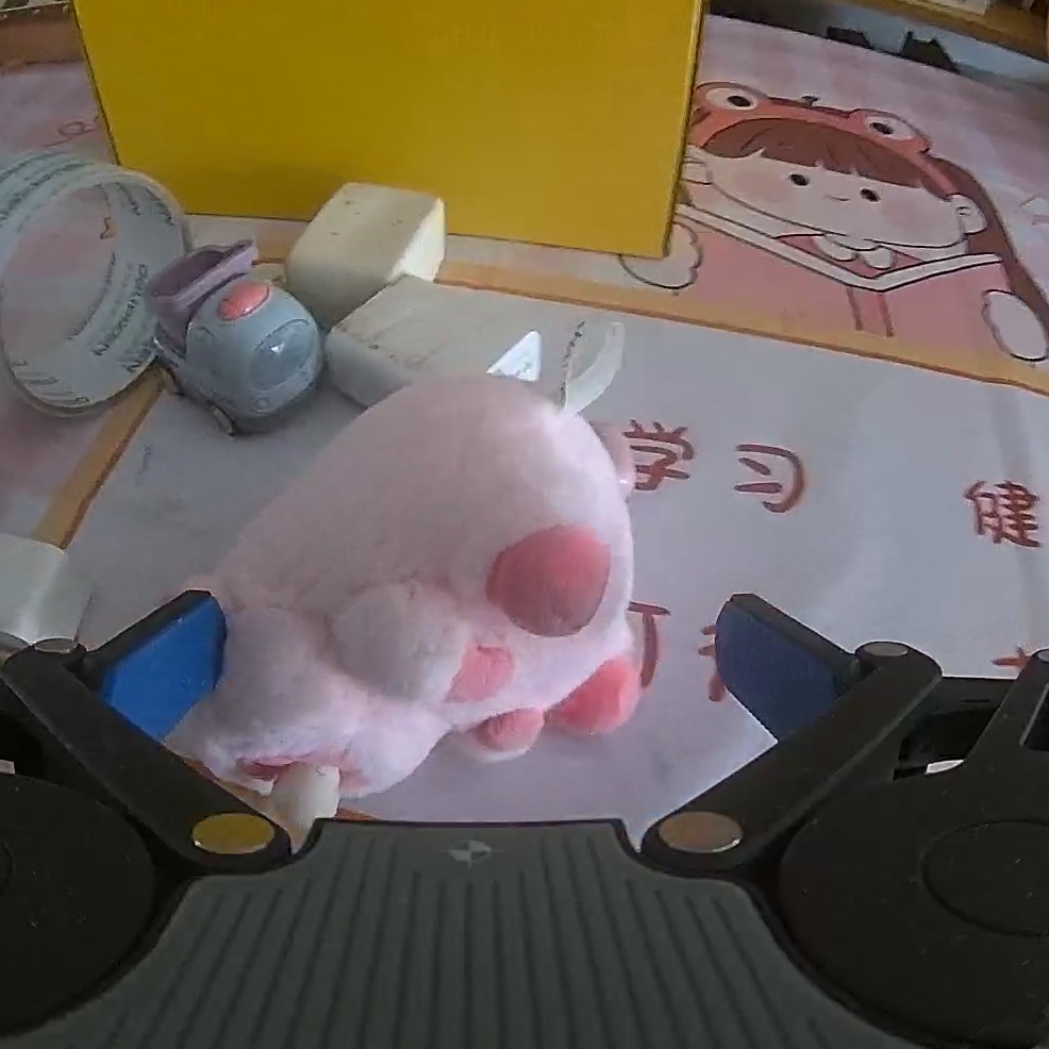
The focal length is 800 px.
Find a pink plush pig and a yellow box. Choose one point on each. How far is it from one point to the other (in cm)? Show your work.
Pink plush pig: at (448, 556), depth ≈ 13.6 cm
Yellow box: at (408, 66), depth ≈ 25.6 cm
Offset across the image ≈ 14.5 cm
Depth offset = 25.6 - 13.6 = 12.0 cm
Distance = √(offset across the image² + depth offset²) = √(14.5² + 12.0²) = 18.8 cm
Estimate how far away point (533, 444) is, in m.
0.141
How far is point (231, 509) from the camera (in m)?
0.225
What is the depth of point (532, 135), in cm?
26.8
